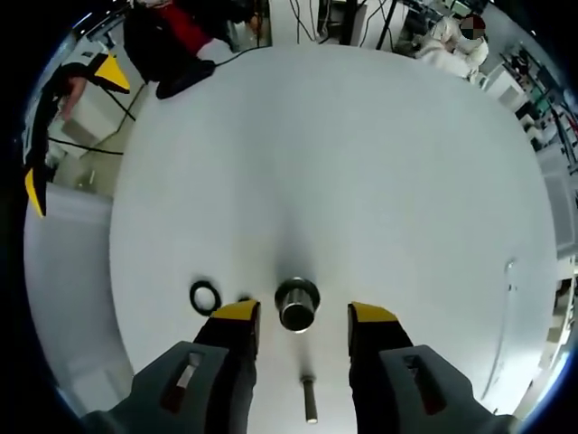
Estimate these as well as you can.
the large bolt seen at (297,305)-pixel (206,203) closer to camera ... the large bolt seen at (297,305)
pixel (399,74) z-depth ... 9 inches
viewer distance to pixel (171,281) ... 6 inches
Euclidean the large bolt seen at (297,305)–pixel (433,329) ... 7 inches
